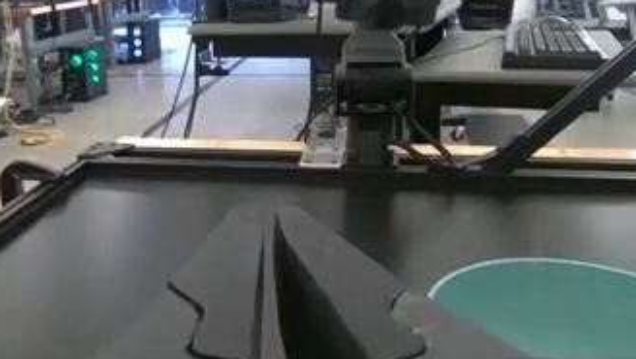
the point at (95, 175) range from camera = 80.2 centimetres
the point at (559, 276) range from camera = 42.4 centimetres
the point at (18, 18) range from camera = 451.1 centimetres
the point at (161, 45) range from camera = 557.2 centimetres
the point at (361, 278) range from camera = 8.2 centimetres
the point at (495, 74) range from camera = 114.5 centimetres
